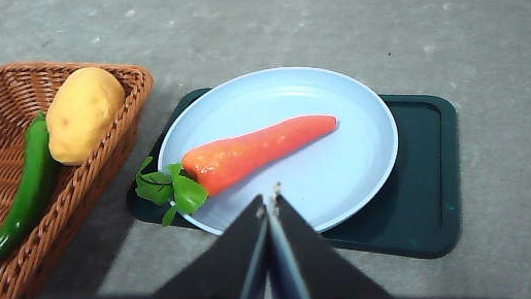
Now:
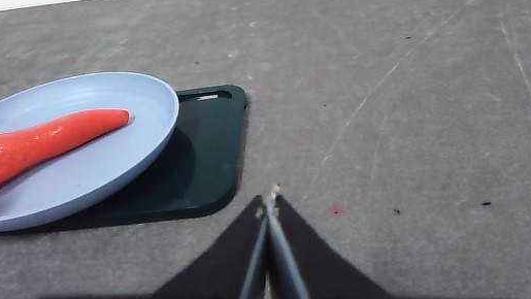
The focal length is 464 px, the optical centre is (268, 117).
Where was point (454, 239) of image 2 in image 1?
out of view
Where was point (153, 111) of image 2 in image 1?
[360, 121]
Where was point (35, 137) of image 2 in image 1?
[264, 144]
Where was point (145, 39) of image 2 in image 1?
[329, 13]
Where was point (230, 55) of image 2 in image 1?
[426, 48]
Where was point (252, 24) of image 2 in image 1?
[446, 6]
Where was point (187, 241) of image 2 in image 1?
[415, 283]
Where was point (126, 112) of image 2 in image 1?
[334, 119]
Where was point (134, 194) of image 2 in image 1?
[356, 218]
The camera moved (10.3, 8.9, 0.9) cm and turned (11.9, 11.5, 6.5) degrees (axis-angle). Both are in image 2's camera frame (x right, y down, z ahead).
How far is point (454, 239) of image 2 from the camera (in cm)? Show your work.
Same point in image 1: out of view, so can't triangulate
Depth by eye ~ 25.9 cm
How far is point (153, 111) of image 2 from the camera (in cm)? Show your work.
Same point in image 1: (360, 121)
Lens distortion: small
Corrected for the turn = (360, 121) rotated by (-11.9, -11.5, -6.5) degrees = (272, 213)
Shift in x = 272 - 153 = 119 px
Pixels from centre = 272 - 268 = 4 px
Depth = (focal length * move right - pixels from centre * move ahead) / shift = (464 * 10.3 - 4 * 0.9) / 119 = (4779.2 - 3.6) / 119 = 4775.6 / 119 = 40.1 cm
